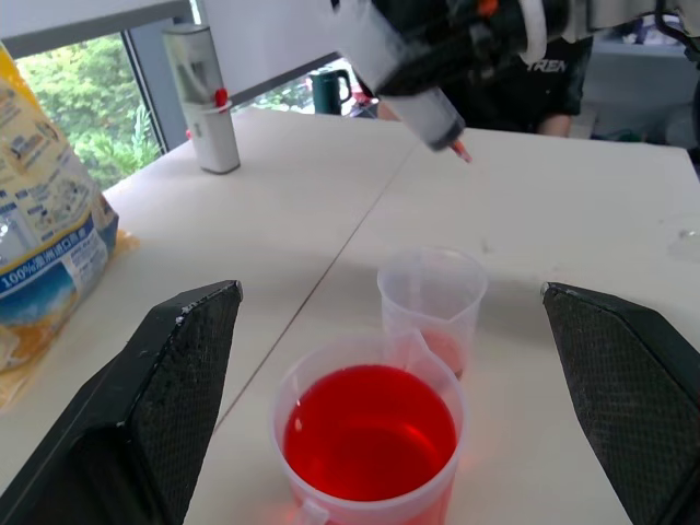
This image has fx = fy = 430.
How far is the point at (648, 431) from me, looking through this camera in mm? A rough figure will do.
=> about 65 millimeters
Roughly how far is the point at (190, 307) from the point at (648, 431) in the actual scene in mm? A rough figure will do.
=> about 77 millimeters
For this image, is the point at (166, 326) less than 100 millimeters away from the camera?
=> yep
